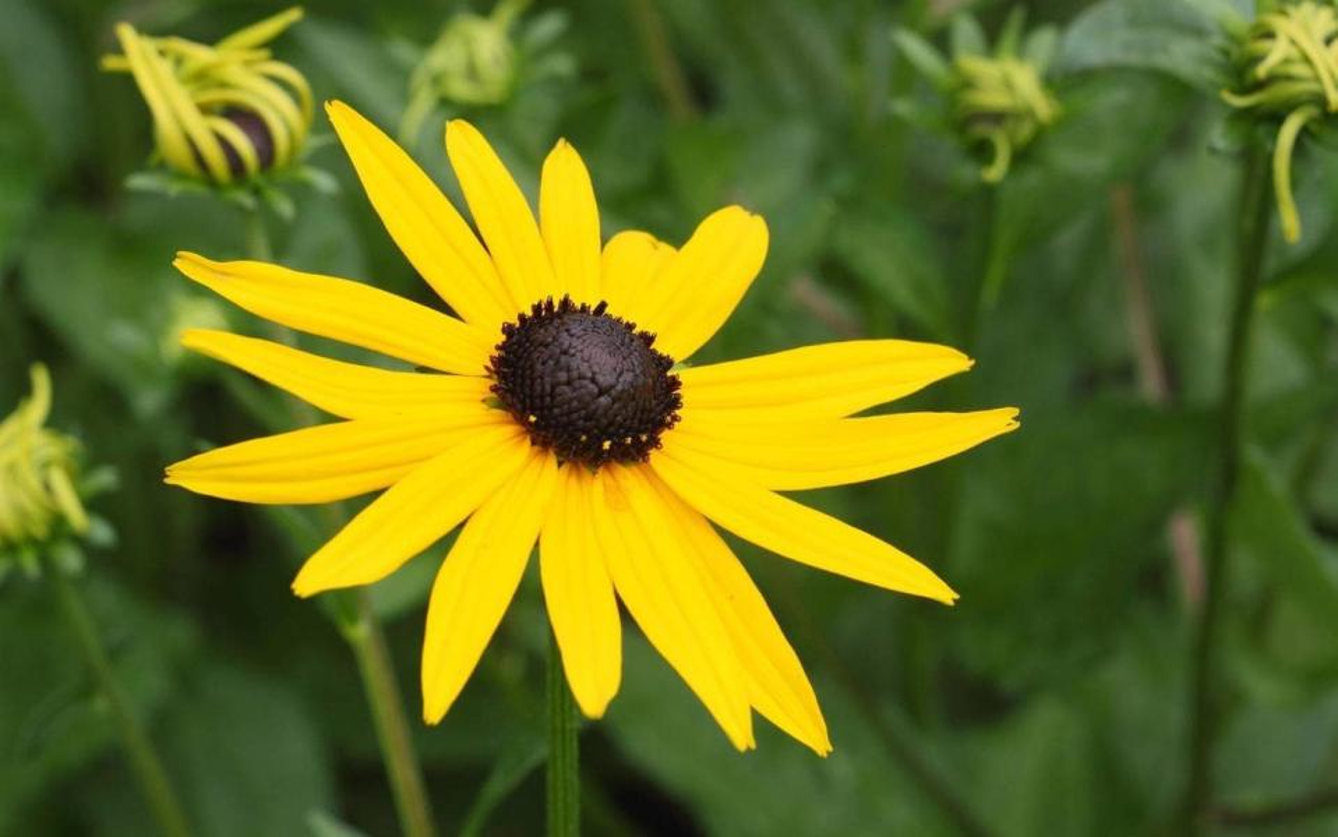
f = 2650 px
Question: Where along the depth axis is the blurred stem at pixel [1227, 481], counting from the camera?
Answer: approx. 288 millimetres

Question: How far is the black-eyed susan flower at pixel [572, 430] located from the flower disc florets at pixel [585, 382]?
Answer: approx. 4 millimetres

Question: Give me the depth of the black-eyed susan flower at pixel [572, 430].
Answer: approx. 212 millimetres

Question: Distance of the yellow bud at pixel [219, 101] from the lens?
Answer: approx. 233 millimetres

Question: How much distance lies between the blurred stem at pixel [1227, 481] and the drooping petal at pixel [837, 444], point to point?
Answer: approx. 88 millimetres

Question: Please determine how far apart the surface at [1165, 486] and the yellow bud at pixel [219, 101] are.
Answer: approx. 128 millimetres

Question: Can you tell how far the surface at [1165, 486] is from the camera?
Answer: approx. 308 millimetres

